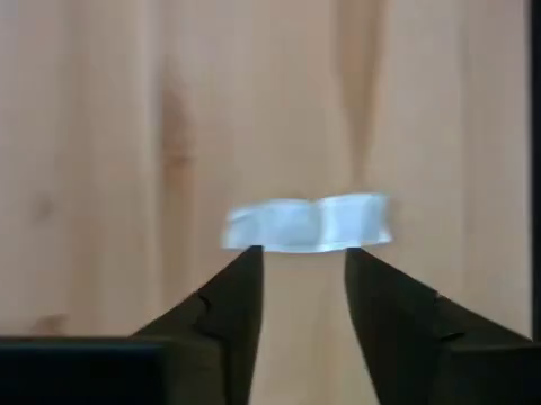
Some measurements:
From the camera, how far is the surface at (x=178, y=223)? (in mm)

Somewhere near 179 millimetres.

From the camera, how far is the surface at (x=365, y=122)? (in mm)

Somewhere near 203 millimetres.

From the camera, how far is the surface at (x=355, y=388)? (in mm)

Somewhere near 203 millimetres.

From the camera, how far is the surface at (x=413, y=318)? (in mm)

Somewhere near 65 millimetres.

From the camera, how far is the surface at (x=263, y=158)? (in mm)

Somewhere near 189 millimetres.

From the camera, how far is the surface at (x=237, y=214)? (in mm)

Somewhere near 185 millimetres.

